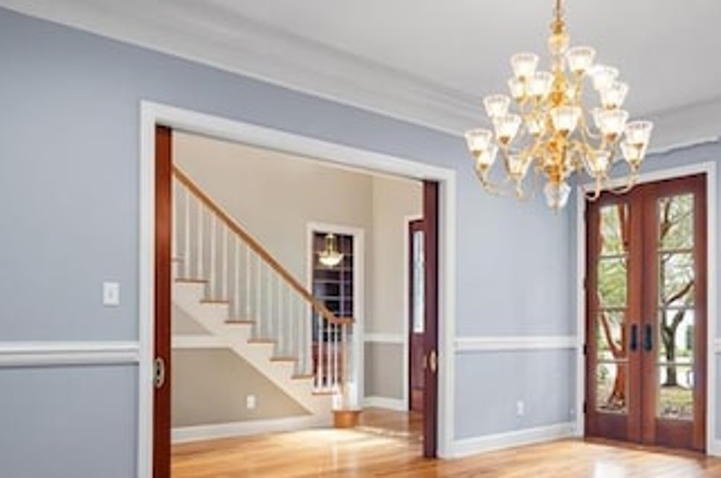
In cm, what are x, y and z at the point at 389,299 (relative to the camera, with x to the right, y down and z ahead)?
(43, 88, 947)

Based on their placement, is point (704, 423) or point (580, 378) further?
point (580, 378)

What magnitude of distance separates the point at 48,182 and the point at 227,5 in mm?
1421

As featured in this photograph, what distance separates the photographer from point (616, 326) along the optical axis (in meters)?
6.17

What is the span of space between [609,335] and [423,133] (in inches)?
104

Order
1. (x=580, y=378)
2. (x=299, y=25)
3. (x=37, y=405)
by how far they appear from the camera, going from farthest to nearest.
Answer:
(x=580, y=378)
(x=299, y=25)
(x=37, y=405)

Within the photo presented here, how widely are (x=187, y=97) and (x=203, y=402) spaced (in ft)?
11.2

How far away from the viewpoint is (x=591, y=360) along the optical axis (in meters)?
6.35

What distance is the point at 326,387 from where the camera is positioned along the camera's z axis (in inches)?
297

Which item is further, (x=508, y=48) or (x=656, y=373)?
(x=656, y=373)

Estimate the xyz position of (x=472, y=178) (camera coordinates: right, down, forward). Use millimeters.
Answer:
(989, -505, 5901)

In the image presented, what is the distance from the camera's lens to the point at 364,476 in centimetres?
477

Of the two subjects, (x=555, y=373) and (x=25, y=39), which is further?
(x=555, y=373)

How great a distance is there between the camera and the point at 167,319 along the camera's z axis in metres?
4.21

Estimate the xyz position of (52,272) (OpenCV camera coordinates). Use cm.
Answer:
(-160, 20, 375)

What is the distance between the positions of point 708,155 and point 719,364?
1779mm

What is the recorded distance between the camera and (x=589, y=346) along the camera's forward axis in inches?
251

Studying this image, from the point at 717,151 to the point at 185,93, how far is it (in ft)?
13.9

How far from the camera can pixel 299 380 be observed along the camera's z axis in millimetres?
7286

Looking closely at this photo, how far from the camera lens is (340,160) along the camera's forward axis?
5.04 m

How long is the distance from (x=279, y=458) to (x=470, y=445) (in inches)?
62.8

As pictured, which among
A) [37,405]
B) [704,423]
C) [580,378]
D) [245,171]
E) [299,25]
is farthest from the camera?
[245,171]

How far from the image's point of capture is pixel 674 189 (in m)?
5.87
